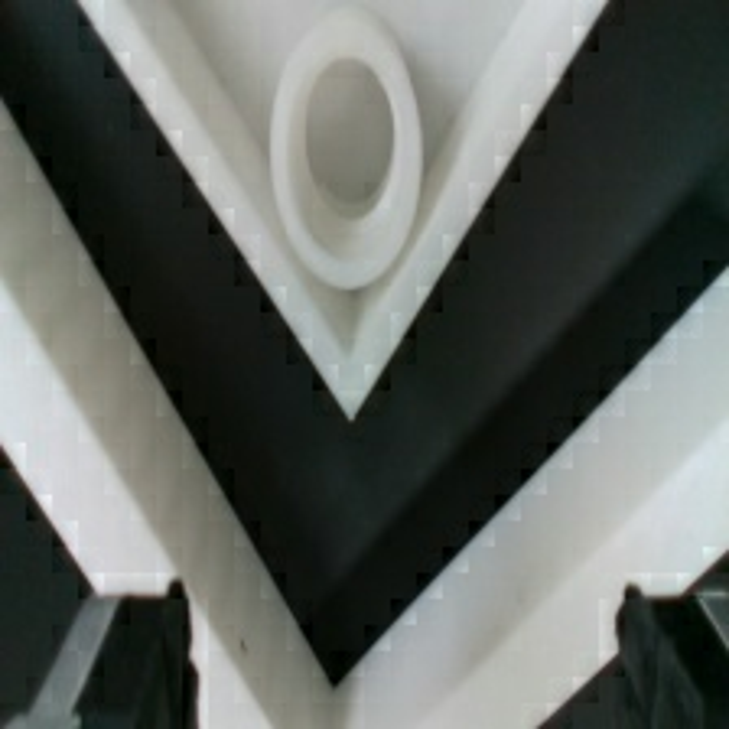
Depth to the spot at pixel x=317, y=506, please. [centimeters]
approx. 16.3 cm
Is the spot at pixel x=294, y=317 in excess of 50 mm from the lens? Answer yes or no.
yes
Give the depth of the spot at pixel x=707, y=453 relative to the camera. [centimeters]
approx. 12.6 cm
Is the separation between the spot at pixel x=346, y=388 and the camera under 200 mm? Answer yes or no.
yes
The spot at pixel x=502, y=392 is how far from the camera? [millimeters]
approx. 154 mm
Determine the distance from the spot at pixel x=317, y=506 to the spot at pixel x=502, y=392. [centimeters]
approx. 6.1 cm
